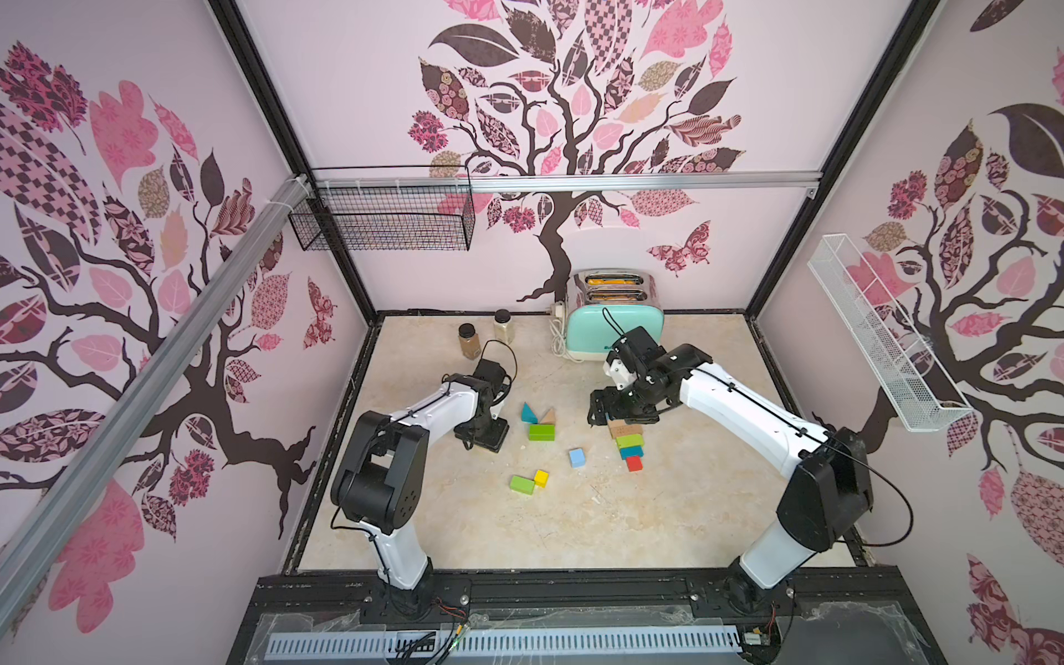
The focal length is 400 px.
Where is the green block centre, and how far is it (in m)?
(525, 486), 0.886 m
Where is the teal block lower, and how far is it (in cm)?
(625, 453), 94.5 cm
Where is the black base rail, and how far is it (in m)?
(854, 602), 0.746 m
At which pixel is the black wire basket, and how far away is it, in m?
(322, 221), 0.985 m
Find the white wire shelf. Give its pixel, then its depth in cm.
(926, 400), 66.0 cm
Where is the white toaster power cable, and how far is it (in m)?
(557, 321), 1.101 m
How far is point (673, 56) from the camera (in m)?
0.77
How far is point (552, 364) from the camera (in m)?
1.11
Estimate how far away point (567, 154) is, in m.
0.91
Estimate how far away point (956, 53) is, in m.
0.70
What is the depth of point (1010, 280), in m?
0.58
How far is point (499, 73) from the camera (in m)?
0.79
